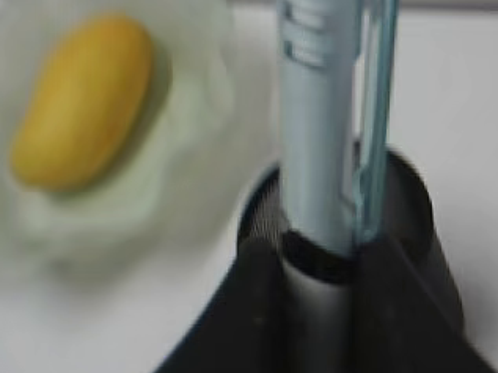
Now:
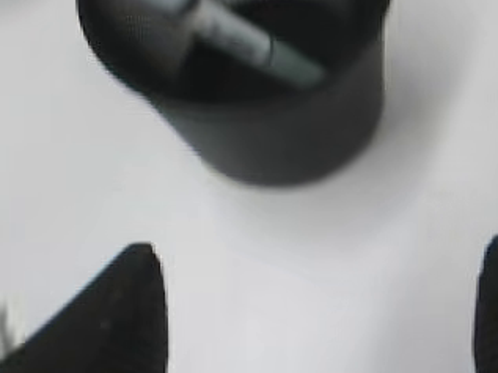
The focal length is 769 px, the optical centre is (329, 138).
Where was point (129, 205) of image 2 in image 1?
out of view
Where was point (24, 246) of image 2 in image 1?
out of view
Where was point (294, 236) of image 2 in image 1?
out of view
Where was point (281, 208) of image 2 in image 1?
out of view
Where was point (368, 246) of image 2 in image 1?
out of view
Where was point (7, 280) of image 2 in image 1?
out of view
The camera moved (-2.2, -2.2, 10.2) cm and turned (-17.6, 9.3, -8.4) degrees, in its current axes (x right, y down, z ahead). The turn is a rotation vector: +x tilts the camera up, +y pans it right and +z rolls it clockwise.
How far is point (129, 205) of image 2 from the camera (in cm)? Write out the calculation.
Match in image 1: out of view, so can't triangulate
Estimated depth ≈ 28.1 cm
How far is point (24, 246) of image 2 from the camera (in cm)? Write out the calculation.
Match in image 1: out of view, so can't triangulate
Estimated depth ≈ 27.8 cm
